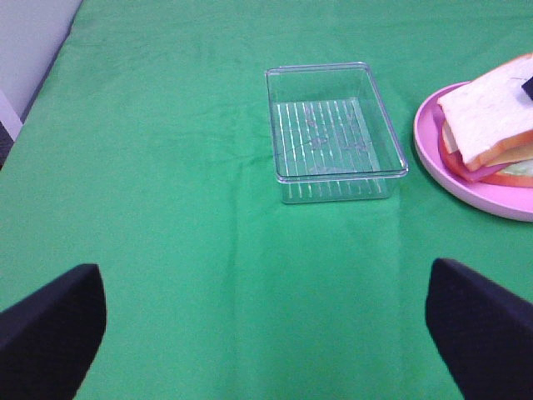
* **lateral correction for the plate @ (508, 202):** right
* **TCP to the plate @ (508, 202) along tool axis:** 0.297 m
